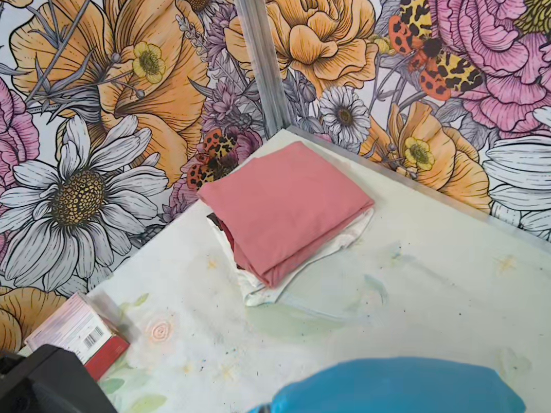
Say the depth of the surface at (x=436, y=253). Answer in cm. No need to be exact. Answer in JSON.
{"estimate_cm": 52}
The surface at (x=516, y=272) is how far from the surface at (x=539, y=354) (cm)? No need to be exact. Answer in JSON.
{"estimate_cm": 11}
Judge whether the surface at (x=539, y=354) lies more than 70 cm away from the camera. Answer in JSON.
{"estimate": false}
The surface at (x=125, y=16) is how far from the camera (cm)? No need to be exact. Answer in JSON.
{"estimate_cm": 56}
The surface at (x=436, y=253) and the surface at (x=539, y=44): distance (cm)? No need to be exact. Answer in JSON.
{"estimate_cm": 28}
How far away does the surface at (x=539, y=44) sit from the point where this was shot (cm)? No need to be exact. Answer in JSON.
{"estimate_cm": 40}
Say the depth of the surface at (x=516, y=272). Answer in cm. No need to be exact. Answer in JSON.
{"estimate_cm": 48}
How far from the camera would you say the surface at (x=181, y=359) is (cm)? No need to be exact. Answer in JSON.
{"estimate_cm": 51}
